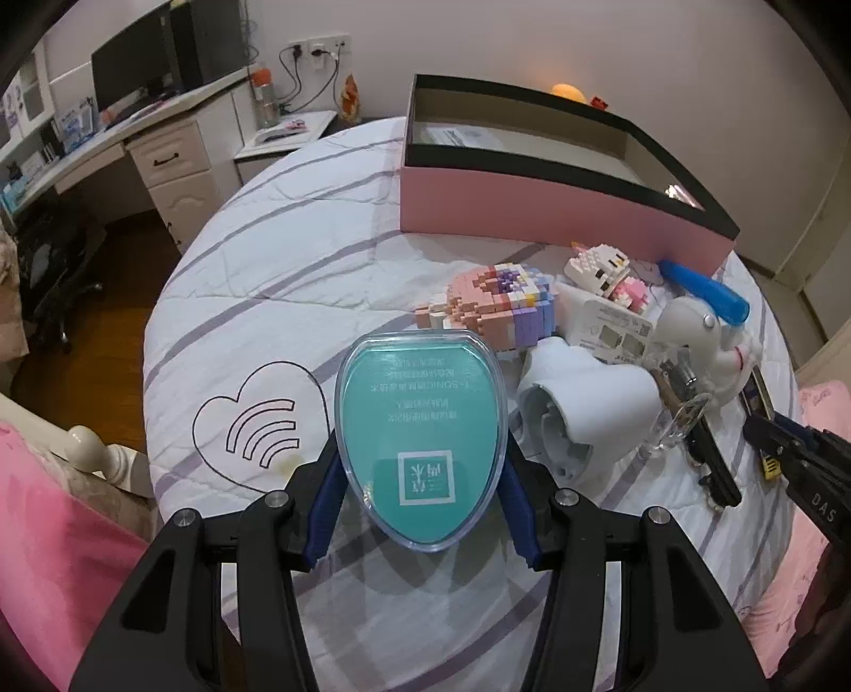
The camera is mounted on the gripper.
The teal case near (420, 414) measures 4.8 cm across.
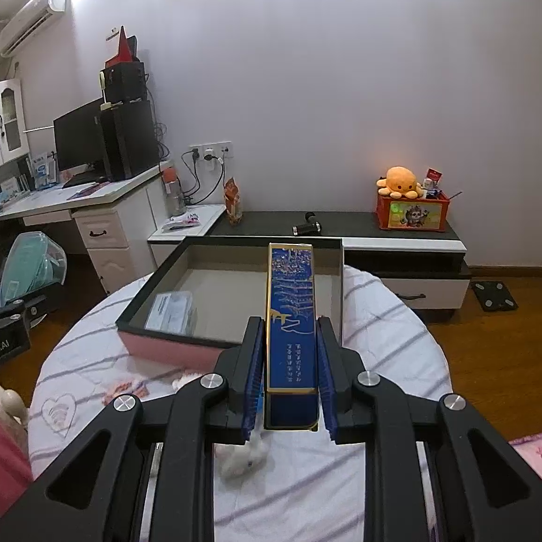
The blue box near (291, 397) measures 1.8 cm across.
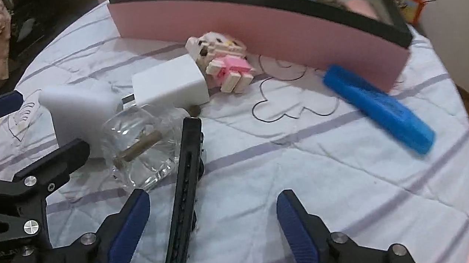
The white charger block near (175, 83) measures 4.9 cm across.
